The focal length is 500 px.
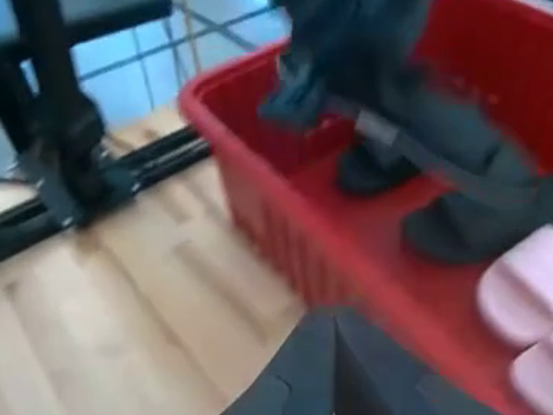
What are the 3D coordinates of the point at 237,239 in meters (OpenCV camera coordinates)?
(-0.054, 0.044, 0.690)

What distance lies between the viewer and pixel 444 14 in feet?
2.281

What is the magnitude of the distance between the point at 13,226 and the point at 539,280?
687 millimetres

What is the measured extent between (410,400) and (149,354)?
548mm

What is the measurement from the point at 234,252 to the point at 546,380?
39.4cm

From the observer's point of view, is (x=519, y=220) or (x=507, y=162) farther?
(x=519, y=220)

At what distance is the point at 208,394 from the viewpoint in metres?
0.524

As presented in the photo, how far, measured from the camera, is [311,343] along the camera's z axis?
3.28 inches

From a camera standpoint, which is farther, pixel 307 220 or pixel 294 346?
pixel 307 220

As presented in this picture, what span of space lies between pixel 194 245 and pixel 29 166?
317 millimetres

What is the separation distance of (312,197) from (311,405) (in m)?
0.642

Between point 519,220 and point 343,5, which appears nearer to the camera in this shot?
point 343,5

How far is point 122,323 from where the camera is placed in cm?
60.1

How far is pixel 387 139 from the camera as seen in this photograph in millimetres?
469

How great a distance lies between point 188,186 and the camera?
2.560 ft

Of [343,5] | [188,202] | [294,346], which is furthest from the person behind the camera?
[188,202]

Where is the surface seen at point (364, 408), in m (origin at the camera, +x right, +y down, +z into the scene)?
(0.013, 0.030, 0.073)

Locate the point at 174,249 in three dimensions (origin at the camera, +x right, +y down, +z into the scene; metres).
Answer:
(-0.140, 0.059, 0.685)

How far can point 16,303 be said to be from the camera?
636 millimetres

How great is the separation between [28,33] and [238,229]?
33.8 centimetres

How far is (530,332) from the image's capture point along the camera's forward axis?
19.02 inches

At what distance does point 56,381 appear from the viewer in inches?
21.63

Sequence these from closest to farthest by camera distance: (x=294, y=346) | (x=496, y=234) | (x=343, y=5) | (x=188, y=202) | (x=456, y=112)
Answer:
1. (x=294, y=346)
2. (x=343, y=5)
3. (x=456, y=112)
4. (x=496, y=234)
5. (x=188, y=202)
